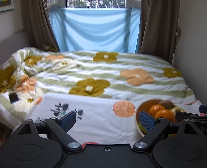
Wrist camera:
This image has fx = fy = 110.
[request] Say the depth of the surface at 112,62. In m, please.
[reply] 1.127 m
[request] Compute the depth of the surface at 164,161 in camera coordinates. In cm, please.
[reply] 4.2 cm
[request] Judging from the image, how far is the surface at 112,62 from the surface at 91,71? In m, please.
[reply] 0.249 m
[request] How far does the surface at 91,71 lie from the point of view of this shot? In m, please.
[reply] 1.007 m
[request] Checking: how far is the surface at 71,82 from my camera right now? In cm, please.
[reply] 87.2 cm
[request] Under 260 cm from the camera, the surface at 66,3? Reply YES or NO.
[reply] YES
